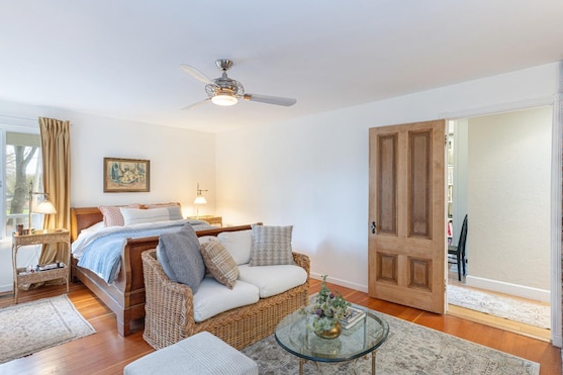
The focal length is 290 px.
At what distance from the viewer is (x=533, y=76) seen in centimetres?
292

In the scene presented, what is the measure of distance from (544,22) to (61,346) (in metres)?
4.63

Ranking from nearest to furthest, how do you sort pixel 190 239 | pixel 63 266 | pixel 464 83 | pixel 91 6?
pixel 91 6, pixel 190 239, pixel 464 83, pixel 63 266

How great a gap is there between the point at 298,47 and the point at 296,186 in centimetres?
277

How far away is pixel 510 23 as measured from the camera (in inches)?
83.4

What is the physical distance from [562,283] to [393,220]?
155cm

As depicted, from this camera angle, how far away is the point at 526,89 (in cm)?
296

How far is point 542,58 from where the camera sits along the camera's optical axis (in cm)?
271

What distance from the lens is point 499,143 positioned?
13.7 ft

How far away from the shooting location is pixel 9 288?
12.6 feet

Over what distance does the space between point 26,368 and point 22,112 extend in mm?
3444

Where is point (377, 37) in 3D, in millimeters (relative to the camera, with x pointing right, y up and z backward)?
(730, 1143, -2264)

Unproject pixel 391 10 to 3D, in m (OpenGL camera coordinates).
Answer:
(0.71, 1.14, -1.91)

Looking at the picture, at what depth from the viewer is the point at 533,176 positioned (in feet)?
13.0

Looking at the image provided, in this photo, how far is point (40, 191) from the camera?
4.14 metres

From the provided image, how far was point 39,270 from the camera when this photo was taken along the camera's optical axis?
373cm

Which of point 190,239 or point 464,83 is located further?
point 464,83

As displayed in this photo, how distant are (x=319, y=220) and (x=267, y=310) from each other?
2057 millimetres

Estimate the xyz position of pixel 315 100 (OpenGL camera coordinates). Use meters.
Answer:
(0.45, 1.15, -3.89)

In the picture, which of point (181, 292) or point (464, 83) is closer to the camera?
point (181, 292)

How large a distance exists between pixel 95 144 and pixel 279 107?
3051mm

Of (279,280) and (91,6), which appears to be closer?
(91,6)

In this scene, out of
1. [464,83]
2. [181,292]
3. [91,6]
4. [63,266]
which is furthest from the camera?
[63,266]
